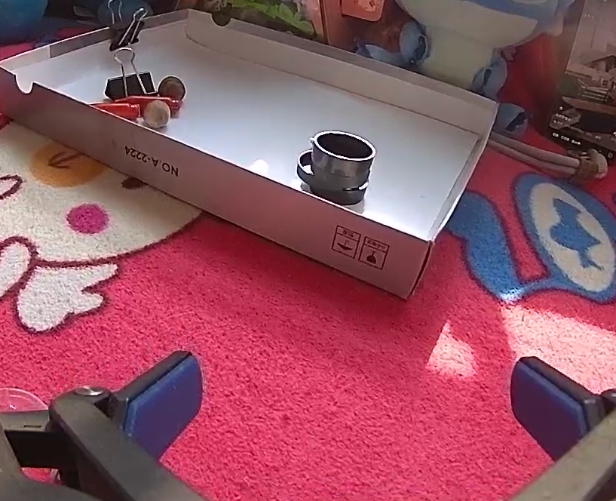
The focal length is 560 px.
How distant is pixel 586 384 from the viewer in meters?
0.228

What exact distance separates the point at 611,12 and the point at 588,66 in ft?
0.196

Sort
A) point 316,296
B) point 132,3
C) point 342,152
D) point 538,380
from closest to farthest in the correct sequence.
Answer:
point 538,380 → point 316,296 → point 342,152 → point 132,3

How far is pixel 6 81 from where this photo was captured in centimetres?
31.6

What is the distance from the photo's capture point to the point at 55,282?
23.2cm

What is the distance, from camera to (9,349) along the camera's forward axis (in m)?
0.200

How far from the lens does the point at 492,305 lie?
270 millimetres

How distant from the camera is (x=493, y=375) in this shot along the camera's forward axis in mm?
230

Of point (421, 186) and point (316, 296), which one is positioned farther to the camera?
point (421, 186)

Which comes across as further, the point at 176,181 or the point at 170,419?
the point at 176,181

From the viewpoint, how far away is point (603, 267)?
0.308m

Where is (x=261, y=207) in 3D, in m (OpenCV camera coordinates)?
(-0.023, -0.021, 0.273)

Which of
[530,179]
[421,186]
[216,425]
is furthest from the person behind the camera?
[530,179]

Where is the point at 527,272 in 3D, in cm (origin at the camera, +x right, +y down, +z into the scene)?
(12.1, 1.3, 29.4)

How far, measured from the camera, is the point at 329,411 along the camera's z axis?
208 mm

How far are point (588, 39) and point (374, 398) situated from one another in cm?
41.0

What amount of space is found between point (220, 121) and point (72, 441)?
1.060 feet

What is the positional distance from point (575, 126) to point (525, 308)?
27.3cm

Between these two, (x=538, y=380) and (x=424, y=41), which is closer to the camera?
(x=538, y=380)

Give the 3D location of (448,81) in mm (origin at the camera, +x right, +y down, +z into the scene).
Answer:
(114, -139, 437)

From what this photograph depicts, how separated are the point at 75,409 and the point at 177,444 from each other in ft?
0.365

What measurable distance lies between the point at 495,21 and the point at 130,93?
11.15 inches

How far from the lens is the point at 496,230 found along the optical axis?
32.6cm
